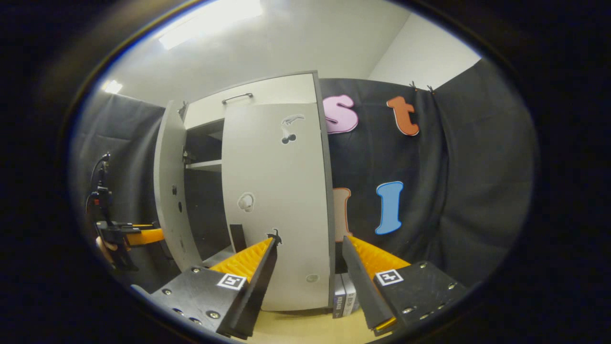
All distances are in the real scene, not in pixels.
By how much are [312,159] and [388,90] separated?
0.776 meters

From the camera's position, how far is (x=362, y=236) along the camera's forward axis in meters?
0.686

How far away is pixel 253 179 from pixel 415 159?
78.3 cm

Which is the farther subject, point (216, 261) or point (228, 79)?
point (228, 79)

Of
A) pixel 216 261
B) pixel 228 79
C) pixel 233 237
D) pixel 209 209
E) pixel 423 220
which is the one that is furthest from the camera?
pixel 228 79

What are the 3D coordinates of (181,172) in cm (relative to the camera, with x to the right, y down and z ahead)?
(-43.9, -1.2, 40.8)

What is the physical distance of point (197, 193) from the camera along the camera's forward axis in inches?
19.79

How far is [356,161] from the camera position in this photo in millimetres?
685

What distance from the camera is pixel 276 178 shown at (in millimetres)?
384

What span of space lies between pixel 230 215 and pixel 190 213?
0.738ft

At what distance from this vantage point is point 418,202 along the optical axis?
66.1 centimetres

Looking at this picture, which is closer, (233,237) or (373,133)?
(233,237)

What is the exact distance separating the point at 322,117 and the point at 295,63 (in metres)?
1.808

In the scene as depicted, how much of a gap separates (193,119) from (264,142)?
336 millimetres

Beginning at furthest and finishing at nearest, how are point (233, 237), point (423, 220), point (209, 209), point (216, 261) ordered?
point (423, 220), point (209, 209), point (216, 261), point (233, 237)

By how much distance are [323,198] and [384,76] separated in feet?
6.435

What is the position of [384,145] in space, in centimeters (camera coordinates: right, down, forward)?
(38.8, -16.8, 67.7)

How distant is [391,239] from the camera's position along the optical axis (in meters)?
0.675

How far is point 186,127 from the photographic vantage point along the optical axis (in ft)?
1.379

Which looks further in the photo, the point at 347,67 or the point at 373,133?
the point at 347,67

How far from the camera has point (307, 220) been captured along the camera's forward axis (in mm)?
374

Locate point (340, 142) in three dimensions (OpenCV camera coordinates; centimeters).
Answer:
(16.3, -17.4, 68.9)

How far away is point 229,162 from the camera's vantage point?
0.394 metres
